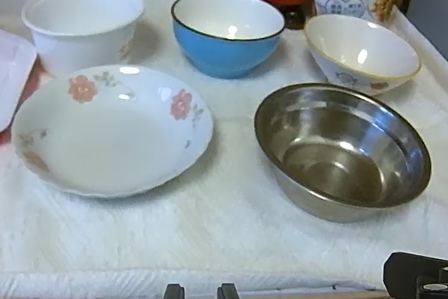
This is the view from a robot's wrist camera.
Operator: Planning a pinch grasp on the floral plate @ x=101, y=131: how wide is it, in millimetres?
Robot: 187 millimetres
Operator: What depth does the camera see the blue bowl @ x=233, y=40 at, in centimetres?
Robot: 46.8 centimetres
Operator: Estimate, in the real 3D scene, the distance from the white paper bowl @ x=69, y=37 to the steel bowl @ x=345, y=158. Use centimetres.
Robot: 31.6 centimetres
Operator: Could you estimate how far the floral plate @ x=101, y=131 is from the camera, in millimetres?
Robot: 442 millimetres
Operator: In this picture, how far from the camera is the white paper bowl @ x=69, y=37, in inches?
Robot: 17.5 inches
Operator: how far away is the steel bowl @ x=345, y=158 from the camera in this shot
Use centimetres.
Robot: 45.0 centimetres
